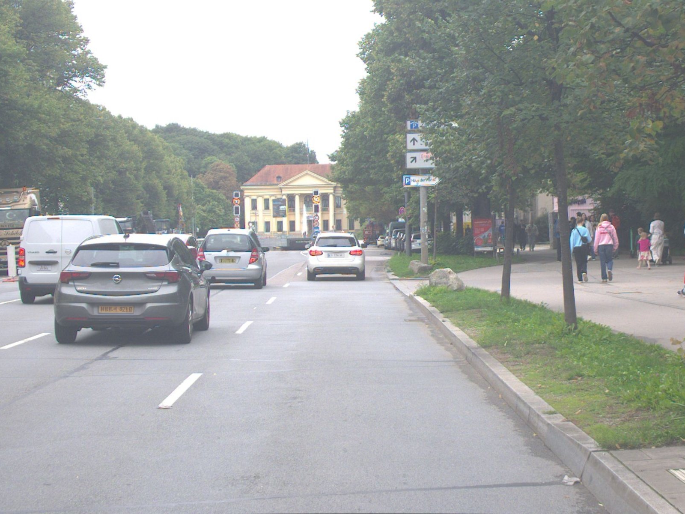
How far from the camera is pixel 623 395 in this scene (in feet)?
37.1

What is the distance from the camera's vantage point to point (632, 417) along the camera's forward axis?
1017cm

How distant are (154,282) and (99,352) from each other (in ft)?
4.77

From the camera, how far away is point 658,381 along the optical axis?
11212 mm

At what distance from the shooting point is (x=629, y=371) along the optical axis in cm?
1239

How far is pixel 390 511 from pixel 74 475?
7.37ft

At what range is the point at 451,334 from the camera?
19864 mm

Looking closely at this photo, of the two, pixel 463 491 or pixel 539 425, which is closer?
pixel 463 491

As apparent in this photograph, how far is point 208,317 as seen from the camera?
20364 millimetres

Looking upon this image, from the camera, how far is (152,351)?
17684mm

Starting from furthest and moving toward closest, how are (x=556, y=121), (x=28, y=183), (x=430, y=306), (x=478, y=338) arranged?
(x=28, y=183), (x=430, y=306), (x=478, y=338), (x=556, y=121)

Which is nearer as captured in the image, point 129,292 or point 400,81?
point 129,292

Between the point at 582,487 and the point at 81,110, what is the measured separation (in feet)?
231

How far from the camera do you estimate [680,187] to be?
4896 centimetres

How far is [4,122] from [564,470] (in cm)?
5905

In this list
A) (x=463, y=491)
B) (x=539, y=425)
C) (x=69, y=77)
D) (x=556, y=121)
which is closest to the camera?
(x=463, y=491)

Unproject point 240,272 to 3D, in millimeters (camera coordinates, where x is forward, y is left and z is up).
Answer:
(37263, 2583, -392)

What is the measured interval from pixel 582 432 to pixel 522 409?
2463 mm

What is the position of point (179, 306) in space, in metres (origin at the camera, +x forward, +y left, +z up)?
(18.41, 2.04, -0.62)

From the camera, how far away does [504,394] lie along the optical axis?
13144mm

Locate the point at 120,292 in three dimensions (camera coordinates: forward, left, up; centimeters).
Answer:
(1834, 277, -45)

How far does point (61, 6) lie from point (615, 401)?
68750 millimetres

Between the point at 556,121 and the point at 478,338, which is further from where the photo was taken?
the point at 478,338
